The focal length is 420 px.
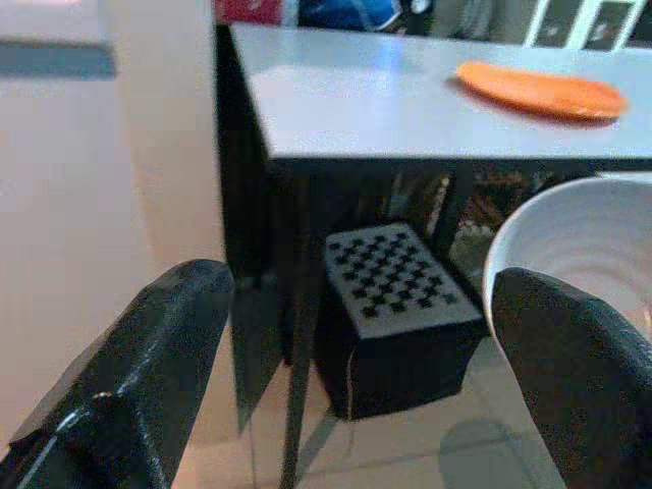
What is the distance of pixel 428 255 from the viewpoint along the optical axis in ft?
3.446

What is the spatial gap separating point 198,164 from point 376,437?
695 millimetres

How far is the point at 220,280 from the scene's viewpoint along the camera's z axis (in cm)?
9.4

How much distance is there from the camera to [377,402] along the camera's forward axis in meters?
0.919

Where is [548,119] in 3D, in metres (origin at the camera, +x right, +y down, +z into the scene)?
(0.267, -0.151, 0.506)

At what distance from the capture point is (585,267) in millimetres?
273

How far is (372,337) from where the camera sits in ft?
2.656

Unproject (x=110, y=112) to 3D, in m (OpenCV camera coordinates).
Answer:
(-0.225, -0.135, 0.427)

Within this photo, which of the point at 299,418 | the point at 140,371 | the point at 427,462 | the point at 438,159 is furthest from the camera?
the point at 427,462

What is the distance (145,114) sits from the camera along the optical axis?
0.432 meters

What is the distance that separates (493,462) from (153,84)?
3.029ft

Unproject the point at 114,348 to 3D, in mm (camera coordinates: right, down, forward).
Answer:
(-33, 16, 64)

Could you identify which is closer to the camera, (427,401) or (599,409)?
(599,409)

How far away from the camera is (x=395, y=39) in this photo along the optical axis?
87.7cm

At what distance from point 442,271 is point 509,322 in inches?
36.79

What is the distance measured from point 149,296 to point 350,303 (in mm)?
815

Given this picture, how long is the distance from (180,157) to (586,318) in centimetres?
46.3

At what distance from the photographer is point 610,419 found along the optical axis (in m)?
0.064

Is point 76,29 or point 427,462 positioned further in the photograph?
point 427,462

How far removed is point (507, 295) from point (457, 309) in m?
0.843

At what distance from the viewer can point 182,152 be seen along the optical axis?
0.465 metres

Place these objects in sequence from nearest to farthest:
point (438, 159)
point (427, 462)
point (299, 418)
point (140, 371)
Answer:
1. point (140, 371)
2. point (438, 159)
3. point (299, 418)
4. point (427, 462)

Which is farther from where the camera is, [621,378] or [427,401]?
[427,401]
